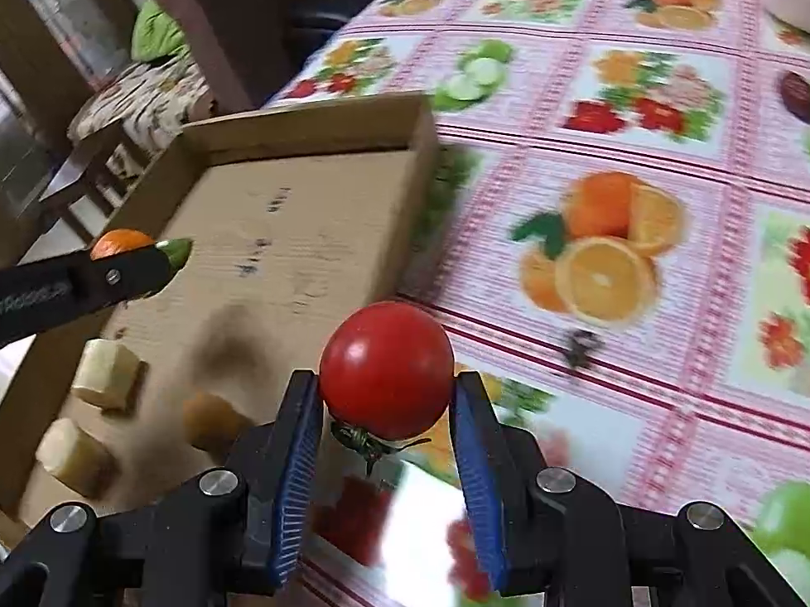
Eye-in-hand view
Q: To grasp the red tomato at (384, 370), what opening width is needed?
(A) 1.6 cm
(B) 3.0 cm
(C) 0.8 cm
A: (B)
Q: What is the depth value of the red tomato at (384, 370)?
(A) 6.8 cm
(B) 10.5 cm
(C) 4.3 cm
A: (B)
